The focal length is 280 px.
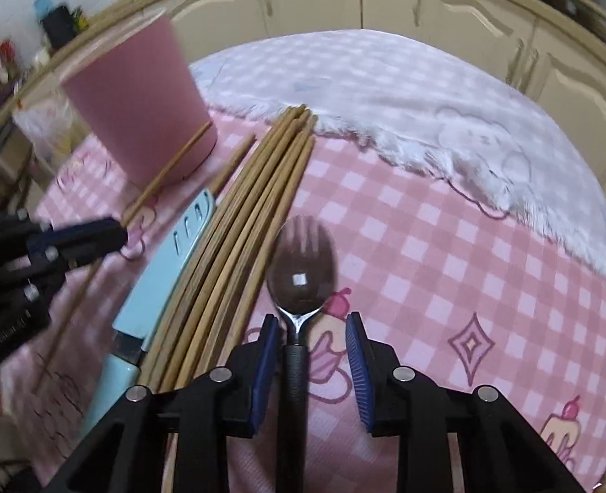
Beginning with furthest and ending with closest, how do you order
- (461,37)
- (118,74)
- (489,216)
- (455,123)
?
1. (461,37)
2. (455,123)
3. (489,216)
4. (118,74)

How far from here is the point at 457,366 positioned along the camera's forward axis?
11.0cm

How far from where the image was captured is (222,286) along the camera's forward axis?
0.14 m

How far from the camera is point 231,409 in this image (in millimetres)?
66

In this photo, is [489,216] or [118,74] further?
[489,216]

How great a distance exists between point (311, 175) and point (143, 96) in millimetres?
114

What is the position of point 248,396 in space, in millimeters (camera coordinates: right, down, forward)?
(-16, 42, 71)

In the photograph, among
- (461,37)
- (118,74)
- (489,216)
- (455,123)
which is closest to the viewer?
(118,74)

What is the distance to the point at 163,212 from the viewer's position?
0.17 meters

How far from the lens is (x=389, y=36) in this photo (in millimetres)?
256

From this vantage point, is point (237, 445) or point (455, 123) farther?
point (455, 123)

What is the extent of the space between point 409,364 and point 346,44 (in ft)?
1.02

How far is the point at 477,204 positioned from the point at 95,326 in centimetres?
25.3

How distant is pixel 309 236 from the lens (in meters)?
0.14

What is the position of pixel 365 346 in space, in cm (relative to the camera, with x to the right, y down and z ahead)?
(2.1, 3.4, 9.1)

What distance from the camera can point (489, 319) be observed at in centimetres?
11.6

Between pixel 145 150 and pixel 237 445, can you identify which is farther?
pixel 145 150

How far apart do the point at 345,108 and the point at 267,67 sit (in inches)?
4.57

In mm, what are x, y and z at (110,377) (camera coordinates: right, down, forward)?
(-104, 70, 114)

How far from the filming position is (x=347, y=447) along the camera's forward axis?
0.330 feet

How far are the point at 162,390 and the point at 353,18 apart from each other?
54.71 inches

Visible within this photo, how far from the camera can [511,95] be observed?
189 millimetres

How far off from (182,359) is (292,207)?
102 millimetres
